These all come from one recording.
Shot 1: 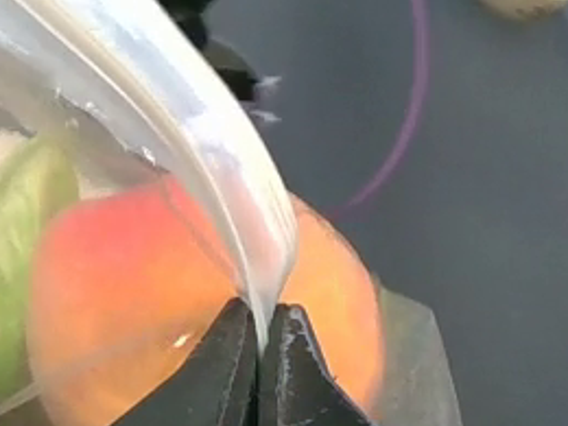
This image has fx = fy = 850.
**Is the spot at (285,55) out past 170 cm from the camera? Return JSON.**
{"result": false}

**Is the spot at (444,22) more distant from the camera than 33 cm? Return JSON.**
{"result": true}

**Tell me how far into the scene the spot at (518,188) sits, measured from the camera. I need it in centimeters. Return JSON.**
{"result_cm": 70.8}

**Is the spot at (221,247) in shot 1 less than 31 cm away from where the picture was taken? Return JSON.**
{"result": true}

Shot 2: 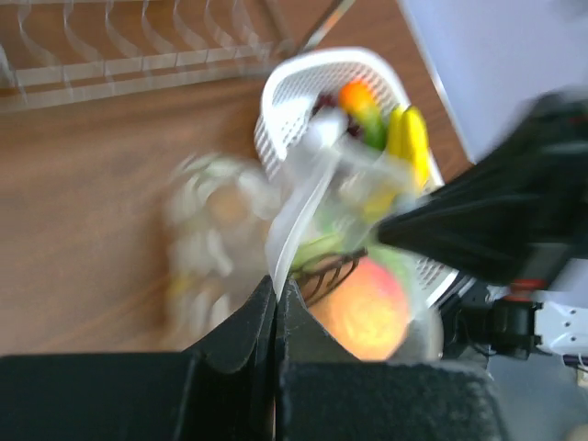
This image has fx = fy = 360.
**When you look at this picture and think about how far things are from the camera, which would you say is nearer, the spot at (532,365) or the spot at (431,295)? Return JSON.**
{"result": "spot at (431,295)"}

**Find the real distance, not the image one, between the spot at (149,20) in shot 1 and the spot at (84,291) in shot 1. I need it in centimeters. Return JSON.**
{"result_cm": 4.6}

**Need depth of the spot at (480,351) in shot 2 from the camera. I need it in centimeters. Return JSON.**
{"result_cm": 62.9}

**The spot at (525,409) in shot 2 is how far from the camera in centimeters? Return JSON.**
{"result_cm": 68.1}

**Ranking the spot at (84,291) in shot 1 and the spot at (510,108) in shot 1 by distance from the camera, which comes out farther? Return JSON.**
{"result": "spot at (510,108) in shot 1"}

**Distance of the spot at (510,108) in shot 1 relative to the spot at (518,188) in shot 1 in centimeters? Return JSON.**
{"result_cm": 8.9}

